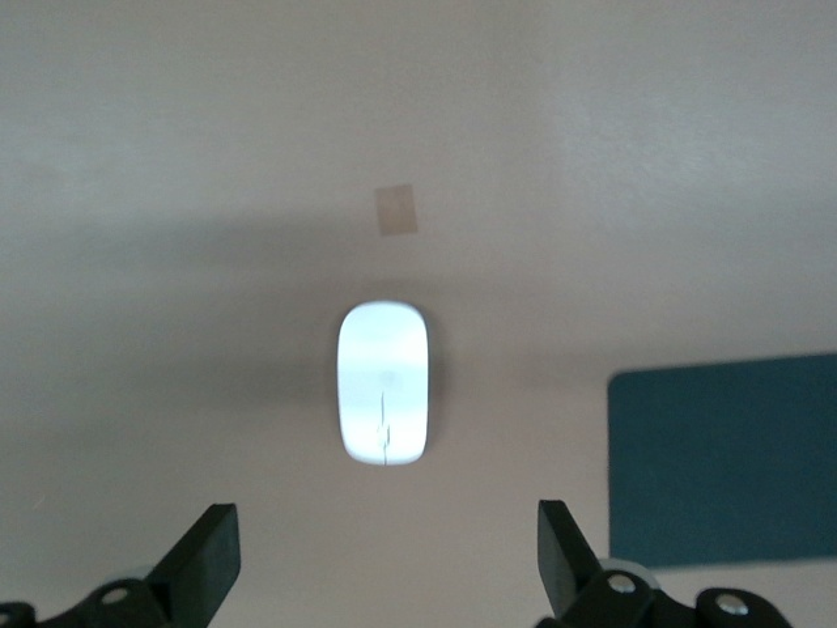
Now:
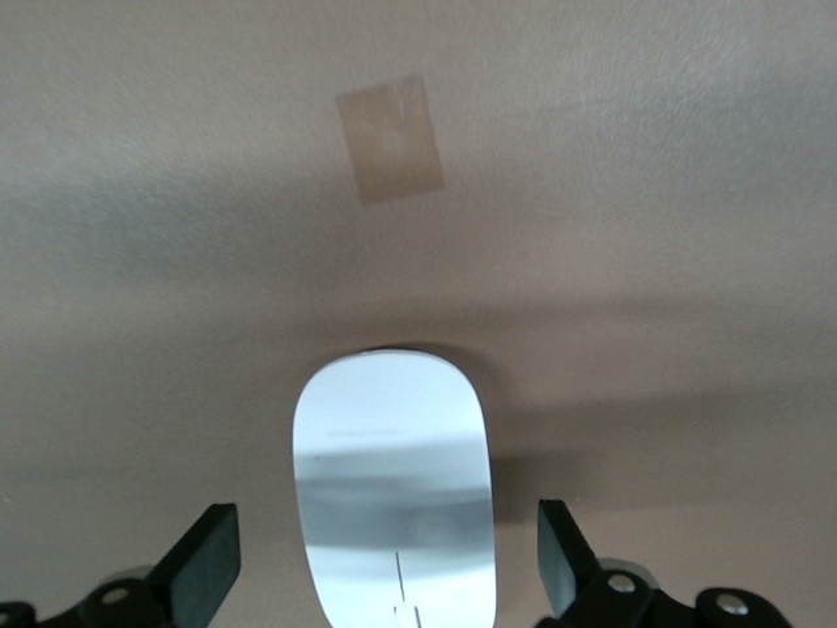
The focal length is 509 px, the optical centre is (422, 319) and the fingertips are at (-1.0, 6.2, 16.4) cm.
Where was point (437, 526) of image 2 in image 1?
[402, 384]
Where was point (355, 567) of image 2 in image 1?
[362, 399]
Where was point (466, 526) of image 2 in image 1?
[416, 388]
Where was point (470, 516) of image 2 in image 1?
[417, 384]
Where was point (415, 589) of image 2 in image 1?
[387, 421]
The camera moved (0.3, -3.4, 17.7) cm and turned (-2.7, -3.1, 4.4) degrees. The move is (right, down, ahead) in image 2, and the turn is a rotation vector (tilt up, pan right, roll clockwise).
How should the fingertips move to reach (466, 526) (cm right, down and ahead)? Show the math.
Same point in image 1: (416, 388)
Lens distortion: small
With the camera's turn undone = (416, 388) rotated by (2.7, 3.1, -4.4) degrees = (448, 363)
Parallax in y = 363 - 526 = -163 px
Pixels from centre = 363 - 319 = 44 px
Depth = (focal length · move down - pixels from centre · move ahead) / parallax = (509 · (-3.4) - 44 · 17.7) / (-163) = (-1730.6 - 778.8) / (-163) = -2509.4 / (-163) = 15.4 cm
Right of the camera = (x - centre x) · depth / focal length = (466 - 422) · 15.4 / 509 = 1.3 cm
Down from the camera = (y - centre y) · depth / focal length = (526 - 319) · 15.4 / 509 = 6.3 cm
Offset = (right, down, depth) - fingertips = (1.3, 6.3, 15.4) - (-1.0, 6.2, 16.4) = (2.3, 0.1, -1.0) cm
Is that point where the fingertips would close? maybe
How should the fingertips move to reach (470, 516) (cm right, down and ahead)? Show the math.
Same point in image 1: (417, 384)
Lens distortion: small
With the camera's turn undone = (417, 384) rotated by (2.7, 3.1, -4.4) degrees = (449, 359)
Parallax in y = 359 - 516 = -157 px
Pixels from centre = 359 - 319 = 40 px
Depth = (focal length · move down - pixels from centre · move ahead) / parallax = (509 · (-3.4) - 40 · 17.7) / (-157) = (-1730.6 - 708) / (-157) = -2438.6 / (-157) = 15.5 cm
Right of the camera = (x - centre x) · depth / focal length = (470 - 422) · 15.5 / 509 = 1.5 cm
Down from the camera = (y - centre y) · depth / focal length = (516 - 319) · 15.5 / 509 = 6.0 cm
Offset = (right, down, depth) - fingertips = (1.5, 6.0, 15.5) - (-1.0, 6.2, 16.4) = (2.5, -0.2, -0.9) cm
Is that point where the fingertips would close? maybe
